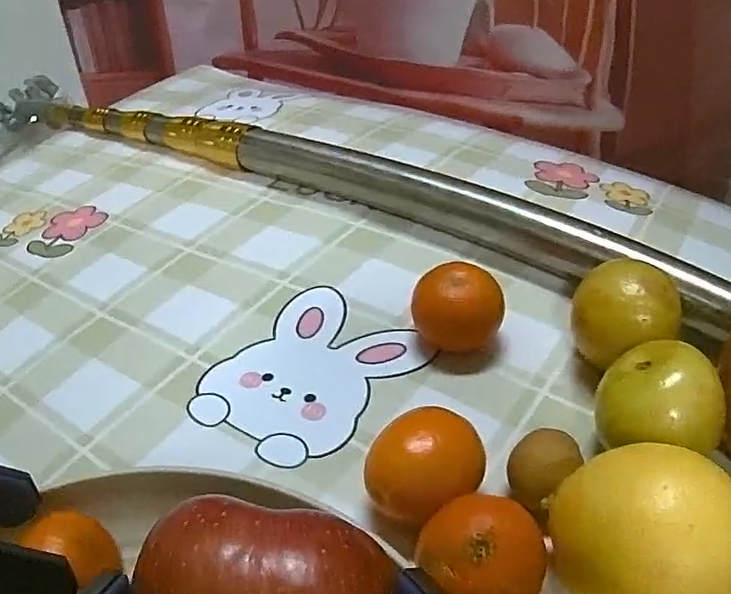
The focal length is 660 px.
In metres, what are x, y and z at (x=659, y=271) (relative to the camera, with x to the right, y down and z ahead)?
(0.122, -0.015, 0.257)

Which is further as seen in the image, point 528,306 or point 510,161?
point 510,161

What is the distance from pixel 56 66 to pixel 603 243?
1141 mm

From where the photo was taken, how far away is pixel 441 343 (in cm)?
27.4

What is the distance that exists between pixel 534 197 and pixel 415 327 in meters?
0.144

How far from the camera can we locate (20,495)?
0.171 meters

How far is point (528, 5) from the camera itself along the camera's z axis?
0.577 meters

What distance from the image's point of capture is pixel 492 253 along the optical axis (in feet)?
1.100

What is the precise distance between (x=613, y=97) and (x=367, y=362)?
45.2 cm

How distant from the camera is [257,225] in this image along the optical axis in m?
0.369

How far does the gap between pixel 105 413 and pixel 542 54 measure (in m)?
0.525

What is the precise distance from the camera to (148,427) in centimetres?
25.5

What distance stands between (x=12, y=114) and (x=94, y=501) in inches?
20.48

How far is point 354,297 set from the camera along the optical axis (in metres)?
0.315

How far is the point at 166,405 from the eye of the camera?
0.265 meters

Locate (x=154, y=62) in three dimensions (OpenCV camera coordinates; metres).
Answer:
(-0.269, -0.326, 0.830)

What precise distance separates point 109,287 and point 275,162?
5.02 inches

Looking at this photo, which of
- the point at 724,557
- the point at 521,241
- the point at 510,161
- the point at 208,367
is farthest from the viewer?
the point at 510,161

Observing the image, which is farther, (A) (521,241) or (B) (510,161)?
(B) (510,161)

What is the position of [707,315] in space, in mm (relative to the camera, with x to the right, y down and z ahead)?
(149, 1, 263)

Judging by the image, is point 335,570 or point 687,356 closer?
point 335,570

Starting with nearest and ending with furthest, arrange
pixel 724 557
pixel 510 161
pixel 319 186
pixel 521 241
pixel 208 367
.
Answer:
pixel 724 557, pixel 208 367, pixel 521 241, pixel 319 186, pixel 510 161

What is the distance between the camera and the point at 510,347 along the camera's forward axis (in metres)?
0.283
